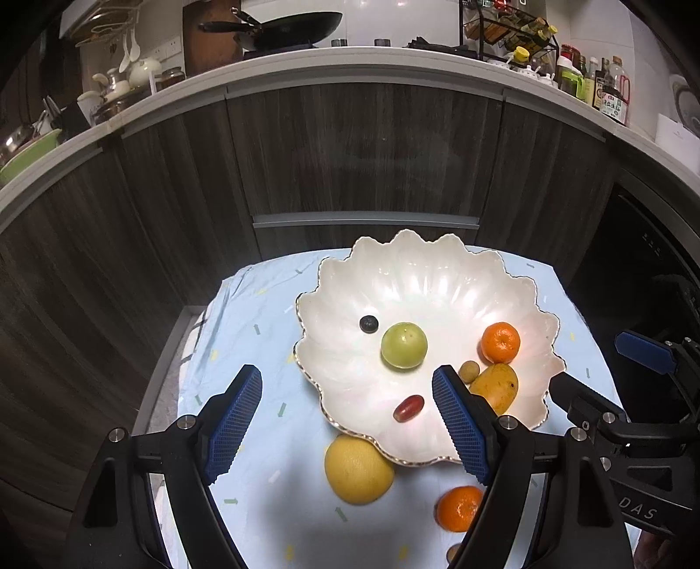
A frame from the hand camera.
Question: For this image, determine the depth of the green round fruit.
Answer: 253 millimeters

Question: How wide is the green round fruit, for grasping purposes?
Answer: 47 millimeters

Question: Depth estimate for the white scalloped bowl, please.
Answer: 336 millimeters

